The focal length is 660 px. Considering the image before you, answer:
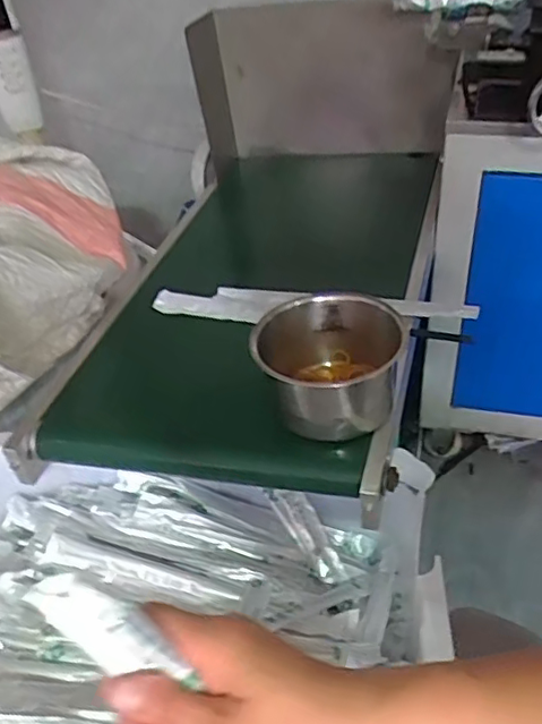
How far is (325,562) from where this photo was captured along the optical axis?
0.650 metres

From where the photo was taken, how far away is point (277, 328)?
1.965 ft

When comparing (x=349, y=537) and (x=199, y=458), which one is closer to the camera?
(x=199, y=458)

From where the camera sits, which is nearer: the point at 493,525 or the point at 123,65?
the point at 493,525

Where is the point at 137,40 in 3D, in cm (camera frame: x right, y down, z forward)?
(-22.9, -55.2, 123.0)

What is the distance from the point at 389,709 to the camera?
0.257 meters

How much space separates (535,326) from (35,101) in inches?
34.92

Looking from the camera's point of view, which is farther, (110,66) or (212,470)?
(110,66)

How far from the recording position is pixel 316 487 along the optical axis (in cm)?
57.0

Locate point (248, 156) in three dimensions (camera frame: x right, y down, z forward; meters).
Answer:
(-0.033, -0.316, 1.074)

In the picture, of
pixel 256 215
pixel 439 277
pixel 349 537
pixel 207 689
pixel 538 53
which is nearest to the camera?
pixel 207 689

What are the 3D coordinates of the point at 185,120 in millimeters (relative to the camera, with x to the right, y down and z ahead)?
(-162, -457, 1334)

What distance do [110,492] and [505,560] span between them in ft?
2.046

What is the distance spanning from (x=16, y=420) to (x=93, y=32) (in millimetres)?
742

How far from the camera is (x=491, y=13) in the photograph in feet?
2.698

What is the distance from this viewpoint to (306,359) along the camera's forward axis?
64.1 cm

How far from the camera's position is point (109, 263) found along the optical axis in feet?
2.671

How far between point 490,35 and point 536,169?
0.600ft

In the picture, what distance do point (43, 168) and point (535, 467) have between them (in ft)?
2.943

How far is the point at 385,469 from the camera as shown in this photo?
0.552 meters

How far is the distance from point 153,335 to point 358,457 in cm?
32.6

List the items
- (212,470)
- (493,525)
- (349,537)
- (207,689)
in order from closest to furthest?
(207,689) < (212,470) < (349,537) < (493,525)

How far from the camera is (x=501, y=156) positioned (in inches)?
31.25
